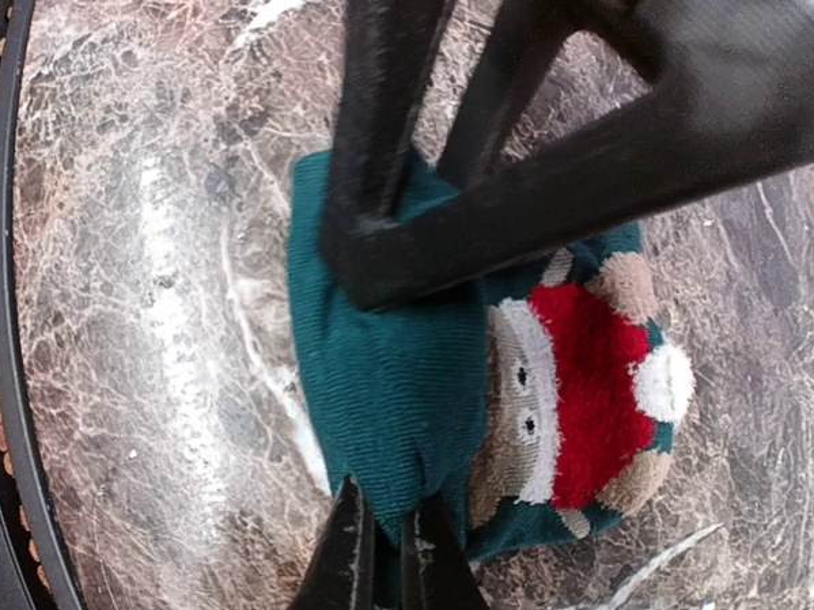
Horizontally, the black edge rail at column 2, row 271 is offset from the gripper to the left.
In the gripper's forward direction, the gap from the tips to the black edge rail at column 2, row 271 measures 4 centimeters.
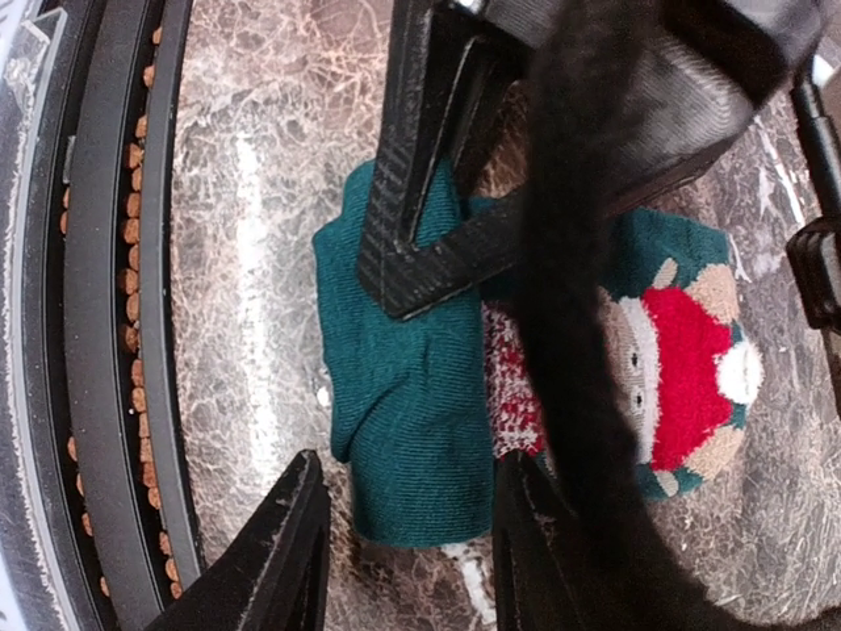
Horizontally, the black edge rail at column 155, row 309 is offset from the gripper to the left.
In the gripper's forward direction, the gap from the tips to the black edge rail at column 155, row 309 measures 4 centimeters.
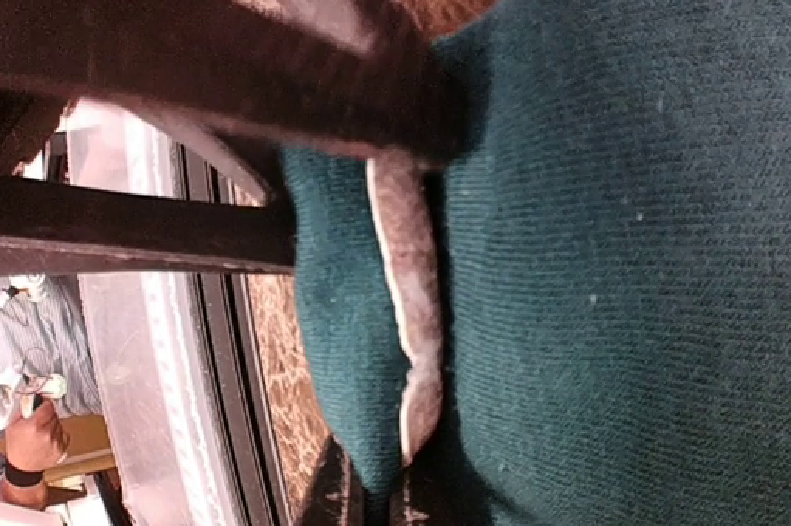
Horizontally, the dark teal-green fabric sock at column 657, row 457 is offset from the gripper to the right.
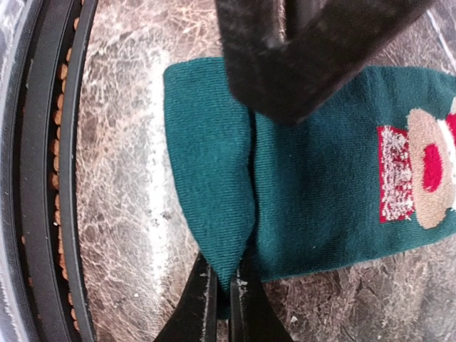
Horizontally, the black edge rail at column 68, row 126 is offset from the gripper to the left.
